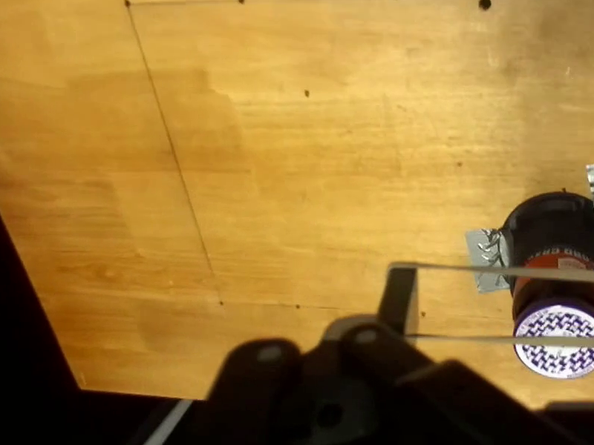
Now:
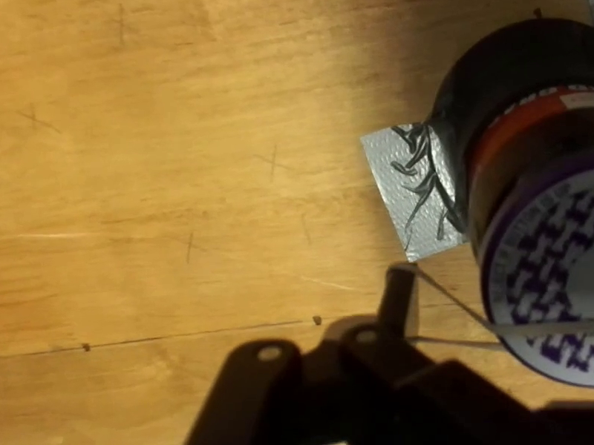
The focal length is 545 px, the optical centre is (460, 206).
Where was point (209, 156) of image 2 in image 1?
[386, 226]
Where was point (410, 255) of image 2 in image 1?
[479, 290]
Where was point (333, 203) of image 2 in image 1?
[444, 258]
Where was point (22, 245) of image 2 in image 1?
[280, 252]
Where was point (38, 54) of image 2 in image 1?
[315, 170]
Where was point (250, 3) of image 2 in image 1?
[423, 164]
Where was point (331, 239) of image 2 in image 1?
[439, 275]
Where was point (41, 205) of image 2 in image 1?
[295, 235]
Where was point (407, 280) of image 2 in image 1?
on the gripper
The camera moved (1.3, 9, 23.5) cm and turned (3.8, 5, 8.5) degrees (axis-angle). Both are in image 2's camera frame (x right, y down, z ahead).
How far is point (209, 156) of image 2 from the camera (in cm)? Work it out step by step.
In image 1: (386, 226)
Lens distortion: small
Corrected for the turn = (386, 226) rotated by (-3.8, -5, -8.5) degrees = (343, 277)
Shift in x = 343 - 209 = 134 px
Pixels from centre = 343 - 460 = -117 px
Depth = (focal length × move right - pixels from centre × move ahead) / shift = (545 × 1.3 - (-117) × 23.5) / 134 = (708.5 - (-2749.5)) / 134 = 3458 / 134 = 25.8 cm
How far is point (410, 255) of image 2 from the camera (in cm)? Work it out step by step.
In image 1: (479, 290)
Lens distortion: small
Corrected for the turn = (479, 290) rotated by (-3.8, -5, -8.5) degrees = (447, 327)
Shift in y = 327 - 255 = 72 px
Pixels from centre = 327 - 206 = 121 px
Depth = (focal length × move down - pixels from centre × move ahead) / shift = (545 × 9 - 121 × 23.5) / 72 = (4905 - 2843.5) / 72 = 2061.5 / 72 = 28.6 cm
